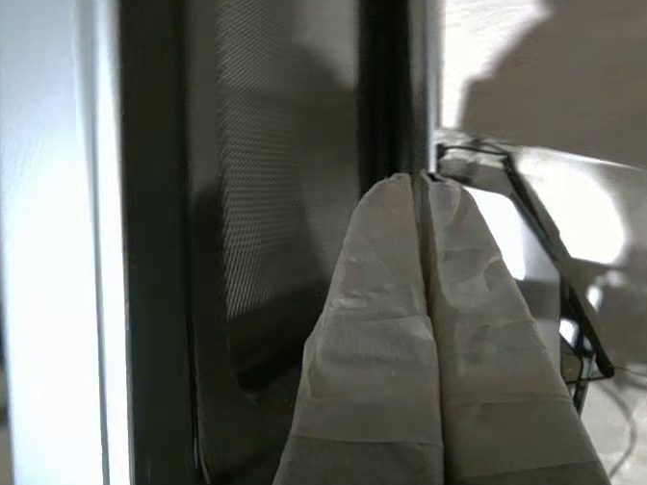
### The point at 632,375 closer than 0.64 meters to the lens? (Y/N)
N.

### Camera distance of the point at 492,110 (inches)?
14 inches or so.

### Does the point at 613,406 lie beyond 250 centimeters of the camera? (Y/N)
N.

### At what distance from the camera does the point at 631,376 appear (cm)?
Estimated at 112 centimeters.

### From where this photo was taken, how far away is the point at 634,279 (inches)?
Maybe 43 inches.

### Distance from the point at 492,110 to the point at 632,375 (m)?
About 0.95 meters.

